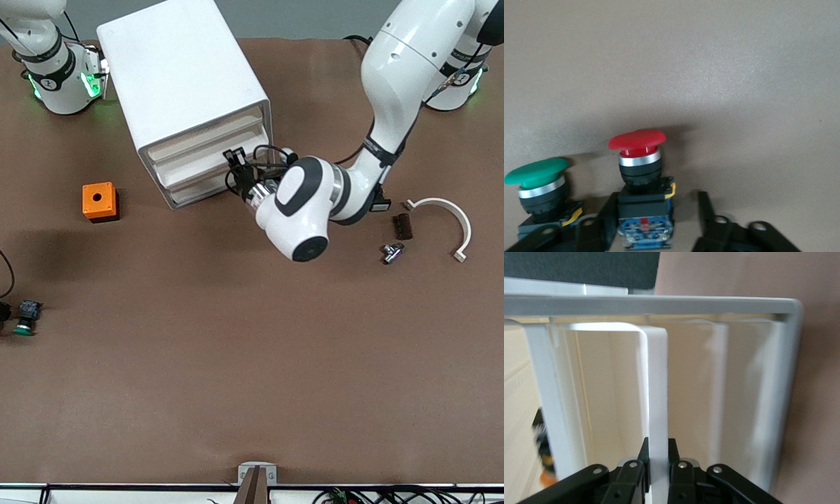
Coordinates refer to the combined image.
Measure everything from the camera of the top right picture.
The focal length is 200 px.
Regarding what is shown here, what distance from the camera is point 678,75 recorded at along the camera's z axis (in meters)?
0.15

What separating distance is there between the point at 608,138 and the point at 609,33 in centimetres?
7.9

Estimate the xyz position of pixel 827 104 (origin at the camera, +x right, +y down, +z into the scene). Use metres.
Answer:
(0.112, -0.016, 0.146)

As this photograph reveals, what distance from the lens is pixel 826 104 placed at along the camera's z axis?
14.6 centimetres

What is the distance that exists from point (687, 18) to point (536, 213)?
178mm

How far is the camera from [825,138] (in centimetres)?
14.9

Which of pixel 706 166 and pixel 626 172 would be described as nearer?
pixel 626 172

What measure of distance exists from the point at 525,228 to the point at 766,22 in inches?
8.86

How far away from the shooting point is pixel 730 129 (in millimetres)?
152

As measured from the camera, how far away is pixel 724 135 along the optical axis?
0.501ft

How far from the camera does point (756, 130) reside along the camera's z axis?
151 mm

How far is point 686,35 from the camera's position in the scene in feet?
0.48

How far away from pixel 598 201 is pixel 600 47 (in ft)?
0.40

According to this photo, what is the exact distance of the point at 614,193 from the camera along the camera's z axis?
0.15 metres

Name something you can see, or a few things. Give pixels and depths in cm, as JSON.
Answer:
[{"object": "red cap", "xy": [636, 141], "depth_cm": 13.4}, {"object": "green button", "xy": [537, 183], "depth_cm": 14.1}]

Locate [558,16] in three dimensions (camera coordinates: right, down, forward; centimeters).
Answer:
(-8.5, -8.2, 14.9)
